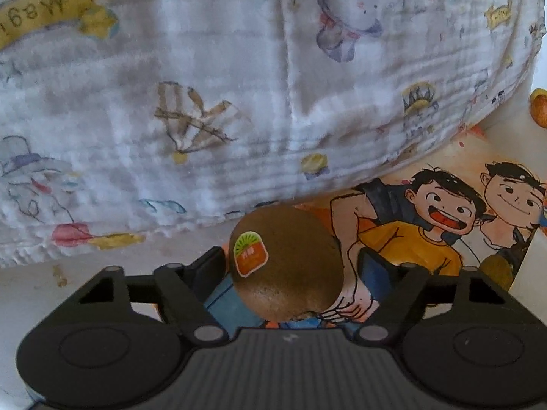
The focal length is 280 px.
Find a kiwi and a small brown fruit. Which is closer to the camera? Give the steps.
Kiwi: at (289, 273), depth ~ 11.3 cm
Small brown fruit: at (495, 270), depth ~ 13.7 cm
Depths: 11.3 < 13.7
Answer: kiwi
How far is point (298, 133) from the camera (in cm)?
12.7
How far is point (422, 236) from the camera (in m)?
0.188
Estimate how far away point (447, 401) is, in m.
0.035
